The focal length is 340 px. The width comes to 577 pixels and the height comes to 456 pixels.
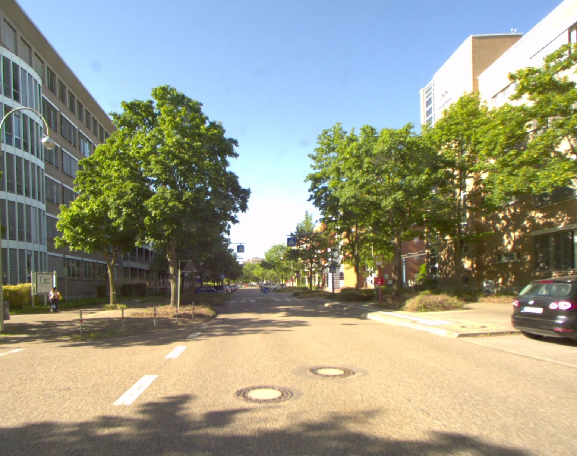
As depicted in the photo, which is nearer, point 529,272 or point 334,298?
point 529,272

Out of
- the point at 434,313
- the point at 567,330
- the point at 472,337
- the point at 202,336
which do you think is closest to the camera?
the point at 567,330

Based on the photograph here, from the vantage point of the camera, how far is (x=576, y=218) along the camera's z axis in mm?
21514

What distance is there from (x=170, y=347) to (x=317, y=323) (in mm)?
7535

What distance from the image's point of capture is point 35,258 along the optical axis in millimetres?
24500

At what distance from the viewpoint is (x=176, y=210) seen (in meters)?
14.8

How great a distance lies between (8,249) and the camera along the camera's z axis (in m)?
22.2

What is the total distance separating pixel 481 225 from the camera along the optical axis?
28.7 meters

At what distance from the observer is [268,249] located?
77774mm

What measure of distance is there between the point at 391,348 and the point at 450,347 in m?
1.58

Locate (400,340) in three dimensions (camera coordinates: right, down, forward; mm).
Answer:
(3263, 3373, 10270)

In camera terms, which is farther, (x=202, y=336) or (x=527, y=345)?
(x=202, y=336)

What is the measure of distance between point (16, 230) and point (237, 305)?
17686 mm

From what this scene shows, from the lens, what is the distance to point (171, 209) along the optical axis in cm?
1483

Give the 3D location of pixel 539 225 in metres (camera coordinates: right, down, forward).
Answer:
(15.14, 0.12, 23.73)

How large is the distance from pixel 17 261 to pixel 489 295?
33.8 meters

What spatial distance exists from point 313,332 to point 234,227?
12385mm

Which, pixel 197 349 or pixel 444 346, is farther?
pixel 444 346

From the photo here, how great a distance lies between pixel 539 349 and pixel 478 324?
3758 millimetres

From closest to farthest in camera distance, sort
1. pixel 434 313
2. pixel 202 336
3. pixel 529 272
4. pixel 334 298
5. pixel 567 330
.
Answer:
pixel 567 330 → pixel 202 336 → pixel 434 313 → pixel 529 272 → pixel 334 298

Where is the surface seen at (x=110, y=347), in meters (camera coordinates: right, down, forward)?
(-5.32, 3.49, 9.02)

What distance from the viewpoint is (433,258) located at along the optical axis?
35.2 metres

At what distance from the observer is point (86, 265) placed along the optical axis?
115 feet
